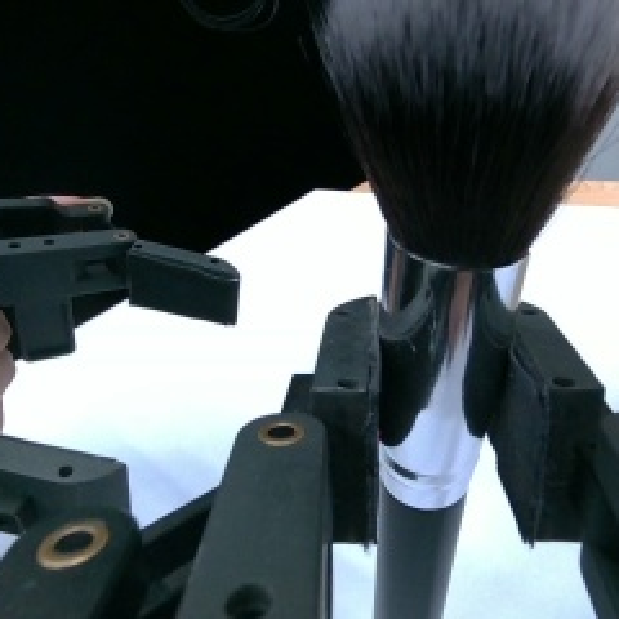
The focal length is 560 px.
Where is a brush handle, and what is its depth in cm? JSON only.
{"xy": [419, 532], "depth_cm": 9.6}
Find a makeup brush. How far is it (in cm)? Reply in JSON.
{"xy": [481, 83], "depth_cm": 6.0}
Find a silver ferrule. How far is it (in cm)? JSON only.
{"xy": [444, 303], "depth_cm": 7.8}
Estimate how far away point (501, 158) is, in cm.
6.5
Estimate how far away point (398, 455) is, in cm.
8.9
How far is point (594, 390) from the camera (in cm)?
7.3
